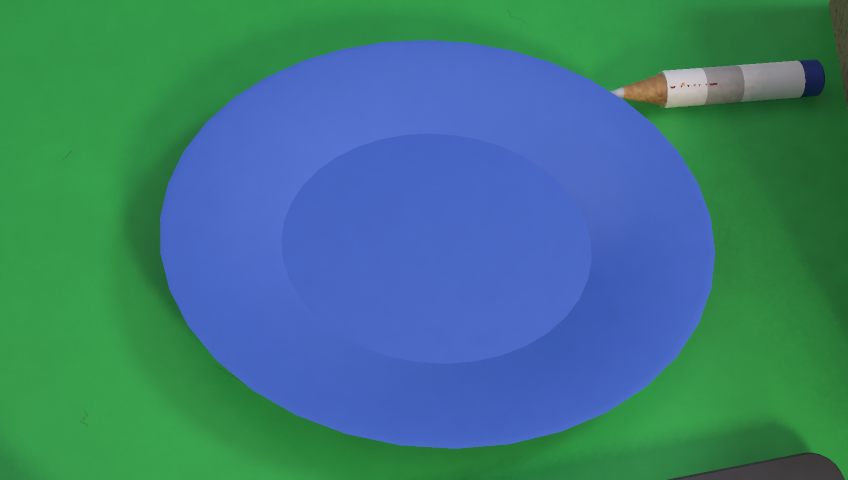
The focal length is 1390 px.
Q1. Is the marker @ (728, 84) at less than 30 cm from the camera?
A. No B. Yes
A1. A.

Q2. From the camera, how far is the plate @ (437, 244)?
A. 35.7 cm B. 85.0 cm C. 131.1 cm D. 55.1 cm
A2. D.

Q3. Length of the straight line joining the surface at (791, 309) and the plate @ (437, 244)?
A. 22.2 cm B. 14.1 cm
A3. B.

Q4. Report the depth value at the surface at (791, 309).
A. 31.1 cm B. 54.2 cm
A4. B.

